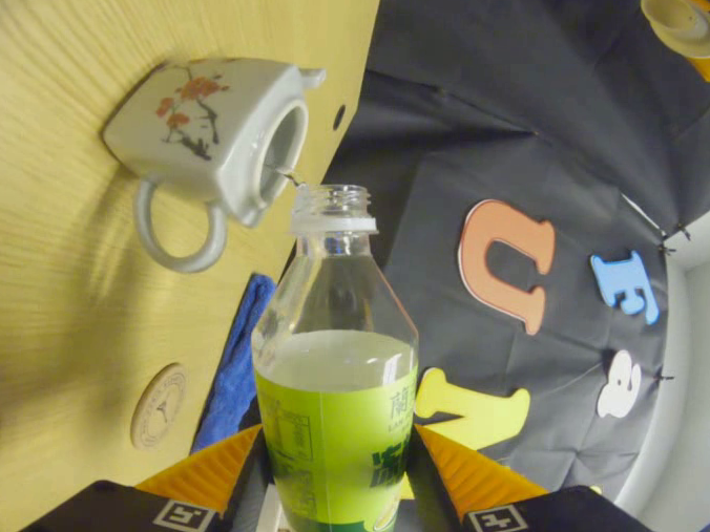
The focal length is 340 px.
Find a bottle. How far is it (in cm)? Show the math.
Pixel: (335, 333)
Endpoints: (255, 371), (416, 371)
Size in the image = 416 - 255 = 161 px
Physical size: about 5.5 cm
Distance from the camera = focal length * physical size / size in the image = 340 * 5.5 / 161 = 11.6 cm
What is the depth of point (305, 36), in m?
0.275
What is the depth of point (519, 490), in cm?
7.5
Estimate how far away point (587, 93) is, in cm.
61.6
